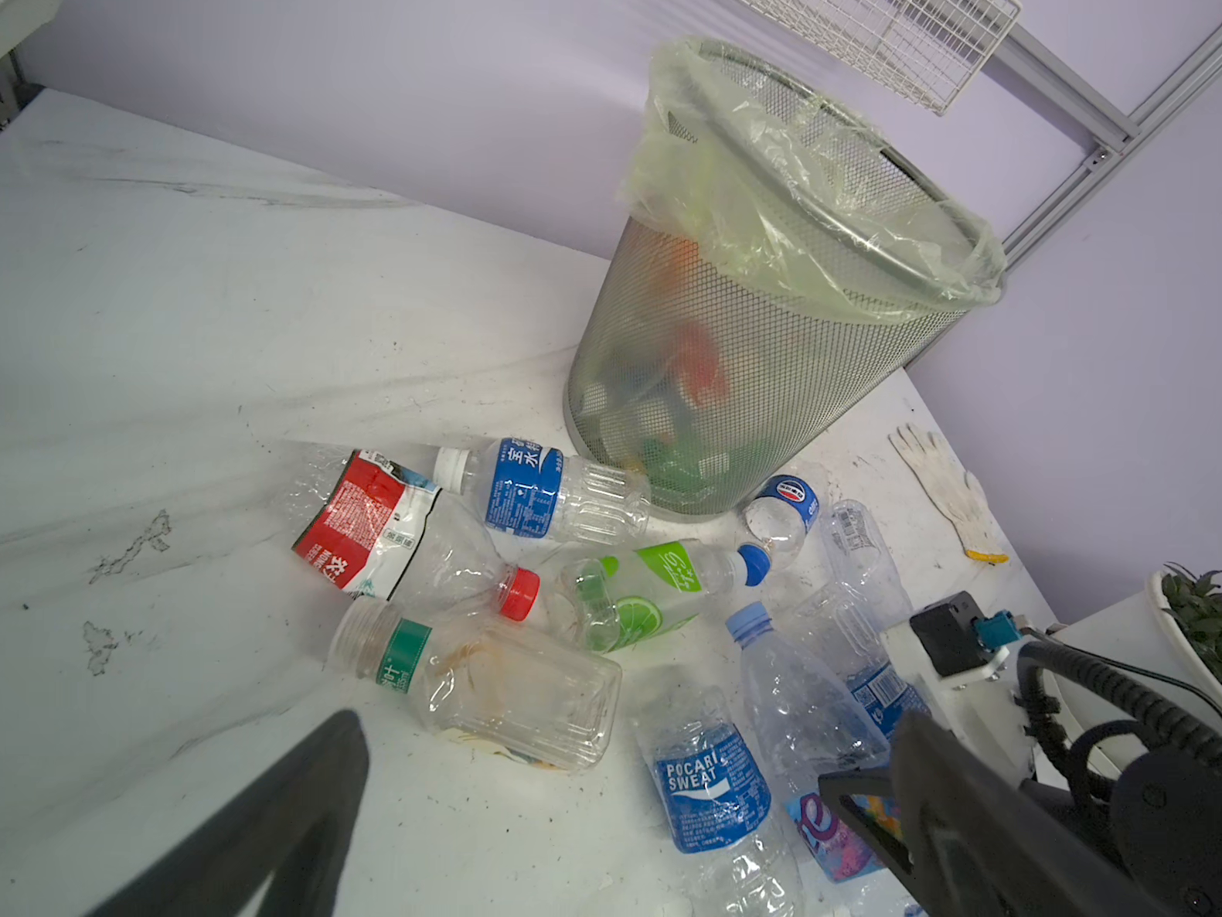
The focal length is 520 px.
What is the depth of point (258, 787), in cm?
7.5
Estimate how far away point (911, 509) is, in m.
0.67
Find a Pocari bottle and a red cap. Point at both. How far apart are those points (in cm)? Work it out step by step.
Pocari bottle: at (706, 776), depth ≈ 30.7 cm
Red cap: at (521, 593), depth ≈ 34.7 cm
Offset across the image ≈ 14.8 cm
Depth offset = 34.7 - 30.7 = 4.0 cm
Distance = √(offset across the image² + depth offset²) = √(14.8² + 4.0²) = 15.3 cm
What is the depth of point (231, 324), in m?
0.41
